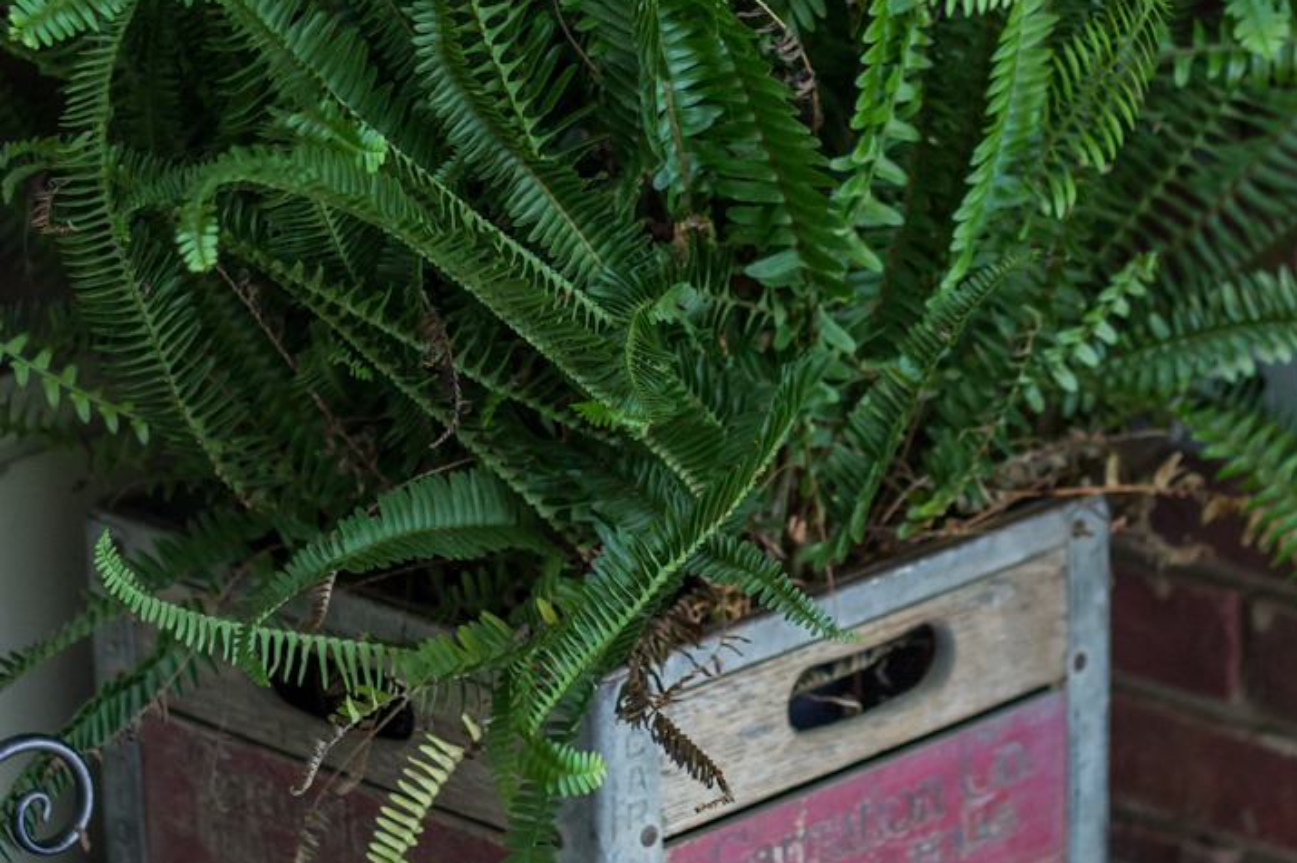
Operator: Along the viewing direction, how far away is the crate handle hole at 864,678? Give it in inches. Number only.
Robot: 78.8
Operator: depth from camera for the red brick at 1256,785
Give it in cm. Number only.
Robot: 226.3
